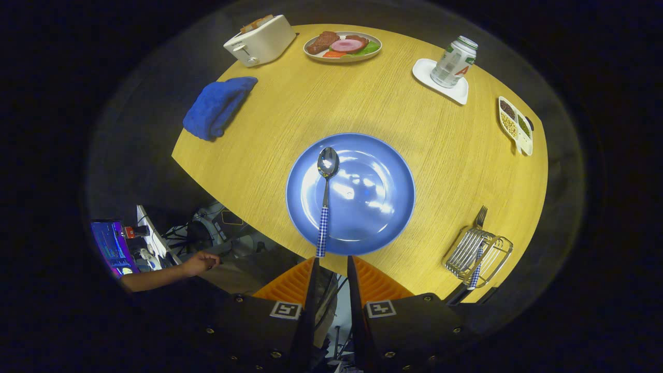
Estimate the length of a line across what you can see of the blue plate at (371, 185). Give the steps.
Actual span ≈ 20.2 cm
Edges: (286, 194), (415, 194)
Span in the image = 415 - 286 = 129 px
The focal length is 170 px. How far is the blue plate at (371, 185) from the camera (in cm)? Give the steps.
Depth = focal length × actual span / span in the image = 170 × 20.2 / 129 = 26.6 cm
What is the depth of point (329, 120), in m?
0.285
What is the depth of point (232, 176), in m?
0.312
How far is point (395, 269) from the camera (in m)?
0.266
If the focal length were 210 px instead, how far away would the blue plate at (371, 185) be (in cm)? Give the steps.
Depth = focal length × actual span / span in the image = 210 × 20.2 / 129 = 32.9 cm
